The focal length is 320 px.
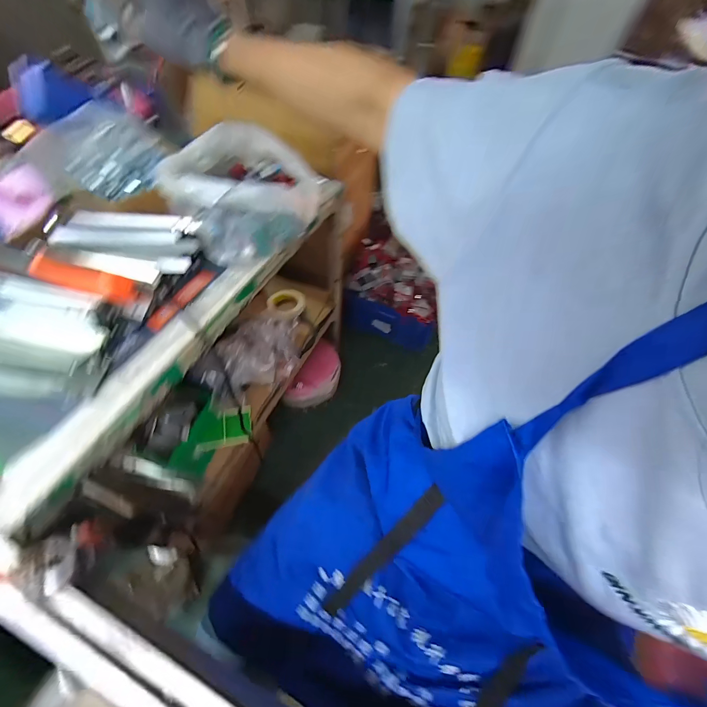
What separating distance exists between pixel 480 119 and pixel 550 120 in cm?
7.6

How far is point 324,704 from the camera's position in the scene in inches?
16.52

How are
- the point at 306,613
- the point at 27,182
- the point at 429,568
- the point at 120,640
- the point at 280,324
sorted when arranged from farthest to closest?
1. the point at 280,324
2. the point at 27,182
3. the point at 306,613
4. the point at 429,568
5. the point at 120,640

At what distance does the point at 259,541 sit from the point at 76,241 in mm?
540

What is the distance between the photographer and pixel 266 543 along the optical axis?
467mm

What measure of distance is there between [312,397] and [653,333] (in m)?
1.03

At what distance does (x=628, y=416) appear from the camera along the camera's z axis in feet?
0.52

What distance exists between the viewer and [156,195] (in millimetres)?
542

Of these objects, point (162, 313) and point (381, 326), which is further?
point (381, 326)

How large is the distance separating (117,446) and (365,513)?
1.126 ft

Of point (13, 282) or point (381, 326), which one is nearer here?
point (13, 282)

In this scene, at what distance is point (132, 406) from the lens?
412mm

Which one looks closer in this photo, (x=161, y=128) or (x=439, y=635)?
(x=439, y=635)

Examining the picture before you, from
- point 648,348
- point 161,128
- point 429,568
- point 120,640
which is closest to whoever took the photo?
point 648,348

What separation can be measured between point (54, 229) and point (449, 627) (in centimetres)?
79.0

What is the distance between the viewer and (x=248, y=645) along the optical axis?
0.43 m

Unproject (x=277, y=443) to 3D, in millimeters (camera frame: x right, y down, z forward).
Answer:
(-255, 304, 1079)

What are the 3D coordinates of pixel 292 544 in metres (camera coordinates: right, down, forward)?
(-0.087, 0.273, 0.457)

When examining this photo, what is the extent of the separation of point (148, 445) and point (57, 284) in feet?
1.23

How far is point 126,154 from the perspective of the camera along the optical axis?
595 mm

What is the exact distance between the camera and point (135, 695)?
0.928ft

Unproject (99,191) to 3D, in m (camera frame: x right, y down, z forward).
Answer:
(-0.457, -0.290, 0.575)

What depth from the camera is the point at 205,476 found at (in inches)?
28.72
